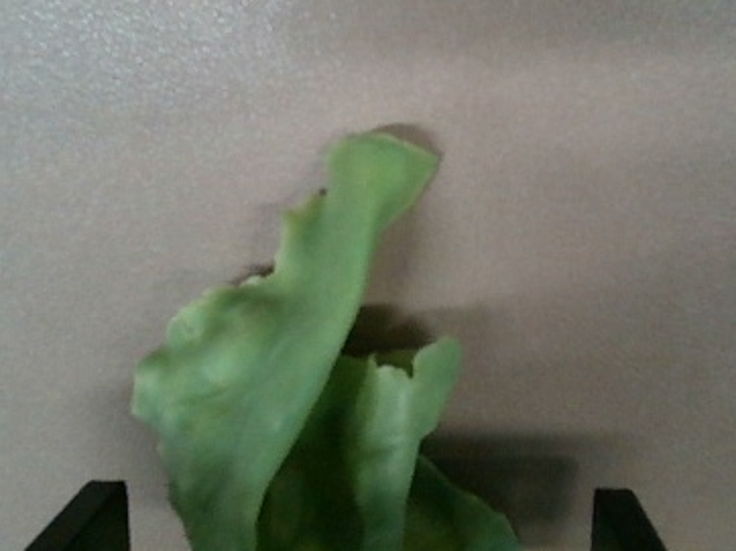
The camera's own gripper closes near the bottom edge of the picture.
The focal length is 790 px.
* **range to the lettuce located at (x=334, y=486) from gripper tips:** 43 mm.
